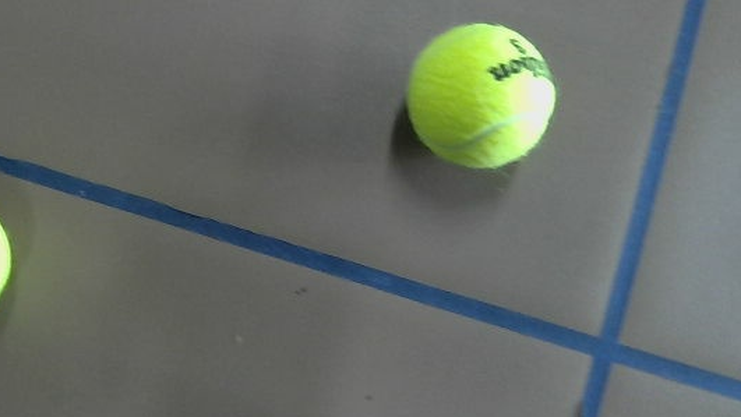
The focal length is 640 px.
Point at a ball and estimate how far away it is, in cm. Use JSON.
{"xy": [482, 88], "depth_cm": 28.4}
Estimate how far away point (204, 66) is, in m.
0.356
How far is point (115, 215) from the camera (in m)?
0.352
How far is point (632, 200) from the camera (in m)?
0.340
